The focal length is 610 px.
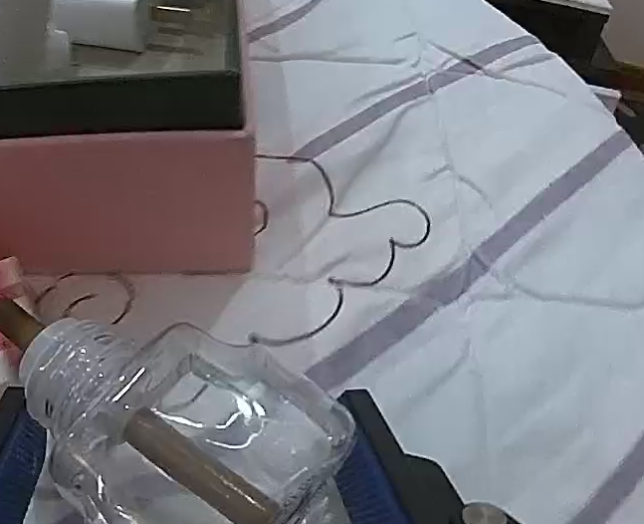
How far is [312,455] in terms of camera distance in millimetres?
106

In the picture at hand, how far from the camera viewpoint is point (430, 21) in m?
0.241

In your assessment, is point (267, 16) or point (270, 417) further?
point (267, 16)

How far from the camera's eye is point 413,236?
0.170 m

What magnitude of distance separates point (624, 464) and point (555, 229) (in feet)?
0.239

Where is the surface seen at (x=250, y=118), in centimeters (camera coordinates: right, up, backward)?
(-1.4, 3.0, -12.5)

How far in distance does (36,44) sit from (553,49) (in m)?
1.126

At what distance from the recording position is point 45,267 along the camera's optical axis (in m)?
0.144

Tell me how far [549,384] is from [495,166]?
0.074 metres

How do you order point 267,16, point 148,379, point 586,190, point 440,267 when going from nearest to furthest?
point 148,379 → point 440,267 → point 586,190 → point 267,16

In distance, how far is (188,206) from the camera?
0.136 m

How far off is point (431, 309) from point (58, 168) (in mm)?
96

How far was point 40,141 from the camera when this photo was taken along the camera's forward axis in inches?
4.55

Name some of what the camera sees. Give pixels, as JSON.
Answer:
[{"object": "clear glass bottle", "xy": [195, 464]}]

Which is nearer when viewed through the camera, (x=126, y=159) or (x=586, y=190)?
(x=126, y=159)

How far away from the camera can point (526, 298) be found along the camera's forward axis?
16.1 cm

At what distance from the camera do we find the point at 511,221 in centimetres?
17.7

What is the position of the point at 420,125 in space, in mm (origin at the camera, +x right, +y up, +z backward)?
(34, 44, -198)
